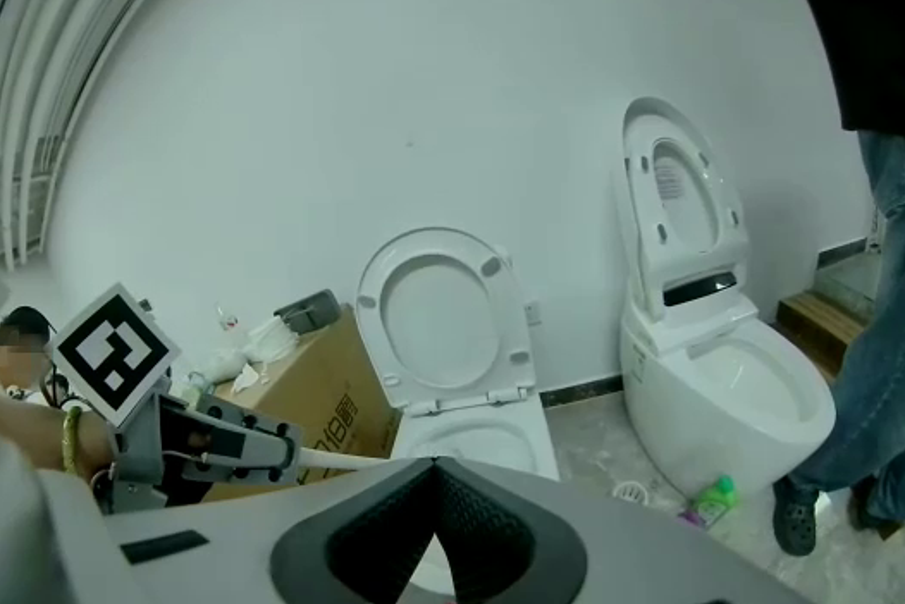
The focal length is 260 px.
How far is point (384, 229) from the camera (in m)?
0.743
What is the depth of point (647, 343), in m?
0.553
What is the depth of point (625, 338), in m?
0.680
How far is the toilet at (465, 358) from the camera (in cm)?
59.0
